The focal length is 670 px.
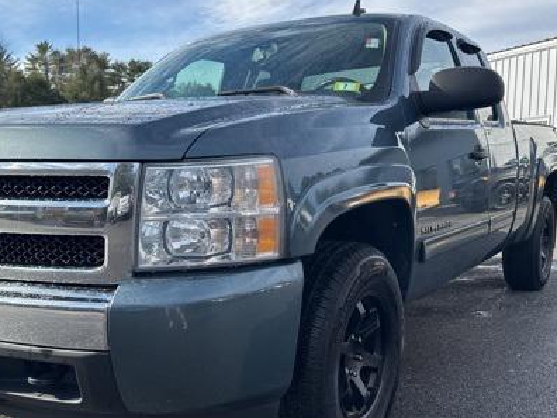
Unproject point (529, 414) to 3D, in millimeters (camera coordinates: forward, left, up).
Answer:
(3053, -1139, -935)

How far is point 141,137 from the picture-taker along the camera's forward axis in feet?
6.13

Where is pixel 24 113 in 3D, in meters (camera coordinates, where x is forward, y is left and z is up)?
(2.35, 0.91, 0.34)

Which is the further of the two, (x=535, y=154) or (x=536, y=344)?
(x=535, y=154)

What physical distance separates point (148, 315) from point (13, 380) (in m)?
0.60

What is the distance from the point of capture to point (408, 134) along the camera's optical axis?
9.62 feet

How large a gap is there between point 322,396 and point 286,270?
476 millimetres

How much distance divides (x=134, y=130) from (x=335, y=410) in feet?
3.70

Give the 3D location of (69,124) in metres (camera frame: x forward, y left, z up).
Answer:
(1.97, 0.62, 0.25)

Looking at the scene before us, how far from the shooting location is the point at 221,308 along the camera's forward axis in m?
1.78

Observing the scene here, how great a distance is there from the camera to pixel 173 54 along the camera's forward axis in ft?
13.2

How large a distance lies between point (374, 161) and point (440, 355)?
5.93 ft

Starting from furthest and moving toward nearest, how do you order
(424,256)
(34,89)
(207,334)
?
(34,89) → (424,256) → (207,334)

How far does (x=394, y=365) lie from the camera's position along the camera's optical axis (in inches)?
105

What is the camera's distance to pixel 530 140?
16.7 feet

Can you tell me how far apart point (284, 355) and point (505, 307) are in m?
3.62

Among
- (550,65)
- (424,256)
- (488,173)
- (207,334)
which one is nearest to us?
(207,334)

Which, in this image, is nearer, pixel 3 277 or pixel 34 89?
pixel 3 277

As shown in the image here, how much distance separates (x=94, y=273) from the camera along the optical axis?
1848mm

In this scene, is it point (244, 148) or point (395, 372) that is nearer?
point (244, 148)

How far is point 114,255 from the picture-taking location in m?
1.83

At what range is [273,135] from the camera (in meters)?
2.06

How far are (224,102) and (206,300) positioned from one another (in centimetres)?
84
